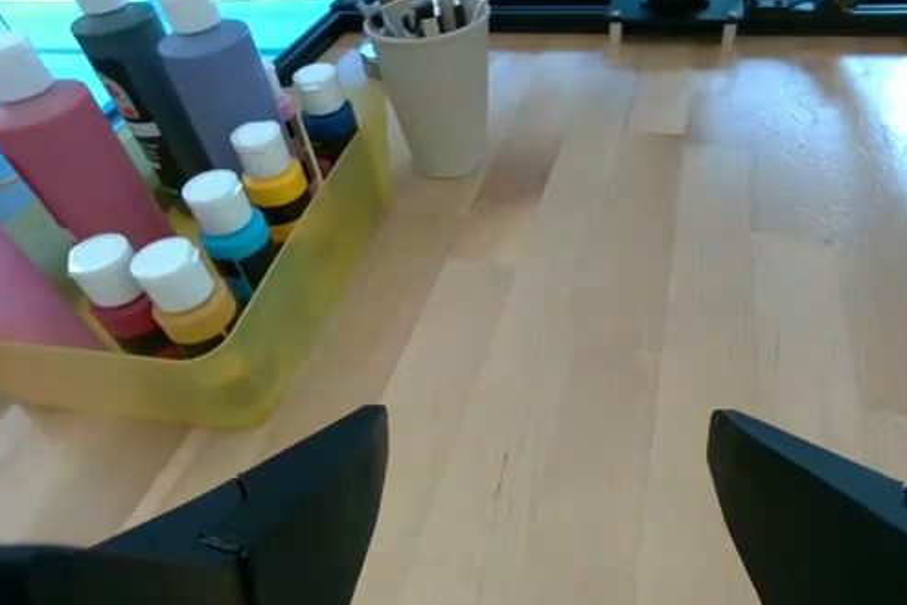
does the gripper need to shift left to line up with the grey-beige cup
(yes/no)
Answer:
yes
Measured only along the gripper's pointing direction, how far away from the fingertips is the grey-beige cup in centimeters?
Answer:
31.9
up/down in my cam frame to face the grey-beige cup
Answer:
up
